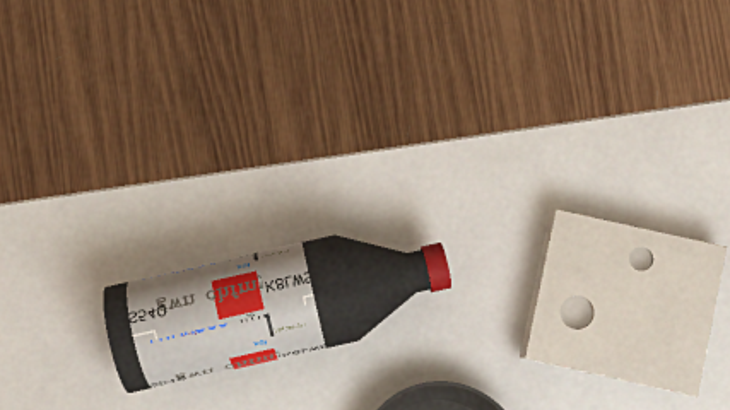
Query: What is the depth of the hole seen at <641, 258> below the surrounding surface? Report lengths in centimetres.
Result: 0.6
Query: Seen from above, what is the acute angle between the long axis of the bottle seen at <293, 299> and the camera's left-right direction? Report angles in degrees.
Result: 13
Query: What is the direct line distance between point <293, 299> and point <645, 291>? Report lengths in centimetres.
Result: 22.9
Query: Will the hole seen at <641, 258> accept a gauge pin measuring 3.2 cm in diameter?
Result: no
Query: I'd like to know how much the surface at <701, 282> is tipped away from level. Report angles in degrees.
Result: 0
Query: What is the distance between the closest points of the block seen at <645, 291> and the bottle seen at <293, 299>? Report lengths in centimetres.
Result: 5.7
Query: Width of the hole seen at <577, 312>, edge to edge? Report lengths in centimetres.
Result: 2.2
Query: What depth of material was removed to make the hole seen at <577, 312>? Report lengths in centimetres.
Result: 0.7
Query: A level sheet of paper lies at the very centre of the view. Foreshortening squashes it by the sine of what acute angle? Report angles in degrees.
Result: 83
